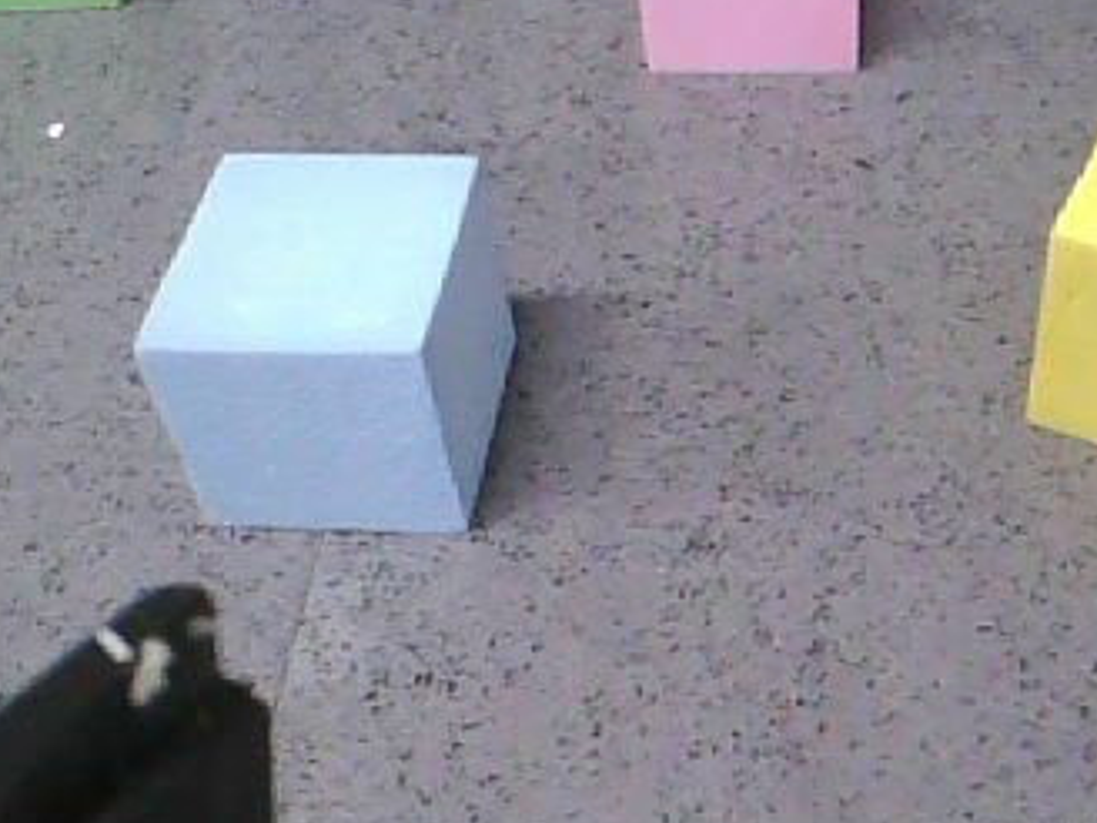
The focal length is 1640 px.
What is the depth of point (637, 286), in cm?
41.8
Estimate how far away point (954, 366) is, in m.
0.391
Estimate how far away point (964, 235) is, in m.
0.424
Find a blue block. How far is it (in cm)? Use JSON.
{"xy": [326, 342], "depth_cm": 32.6}
